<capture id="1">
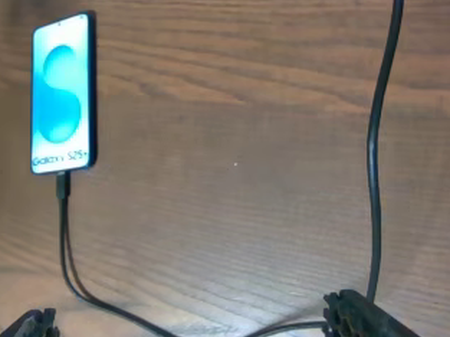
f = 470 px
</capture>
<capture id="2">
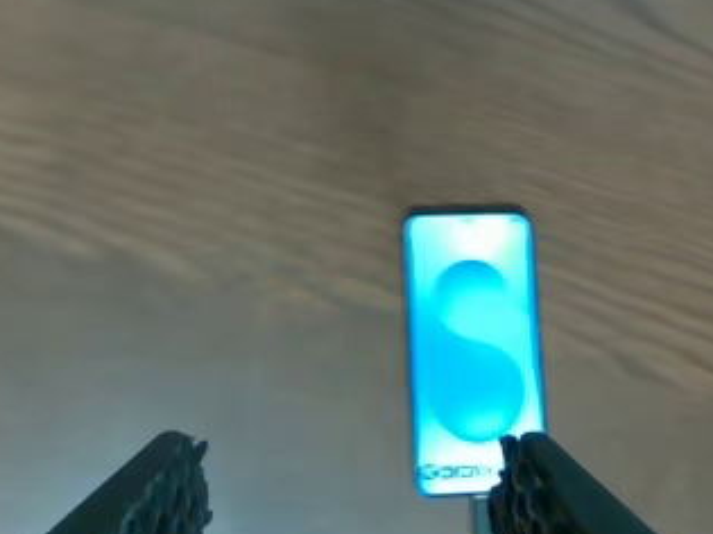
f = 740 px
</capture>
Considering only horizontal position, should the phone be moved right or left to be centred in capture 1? right
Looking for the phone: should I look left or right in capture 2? right
